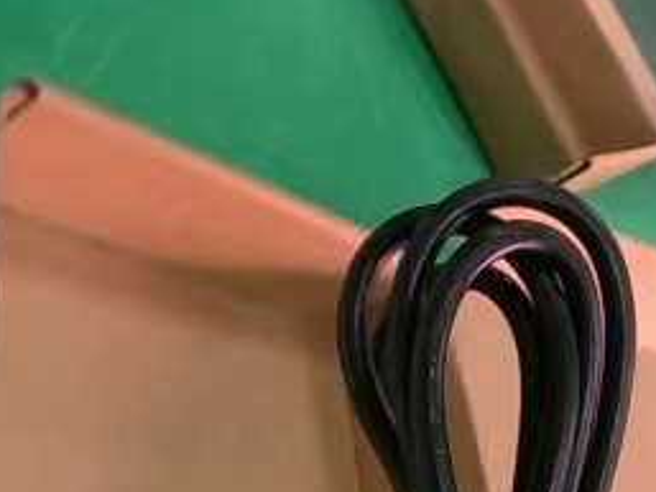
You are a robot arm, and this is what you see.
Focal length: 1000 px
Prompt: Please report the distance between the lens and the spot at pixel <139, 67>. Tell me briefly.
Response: Close to 0.413 metres.

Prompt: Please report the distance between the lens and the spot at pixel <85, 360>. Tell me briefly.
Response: Close to 0.321 metres.

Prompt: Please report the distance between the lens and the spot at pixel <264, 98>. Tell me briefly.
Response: Close to 0.465 metres.

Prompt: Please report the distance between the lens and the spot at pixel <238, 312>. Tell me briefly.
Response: Close to 0.377 metres.

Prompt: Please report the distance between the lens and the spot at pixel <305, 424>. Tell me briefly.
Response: Close to 0.372 metres.

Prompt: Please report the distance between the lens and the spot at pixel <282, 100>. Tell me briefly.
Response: Close to 0.474 metres.

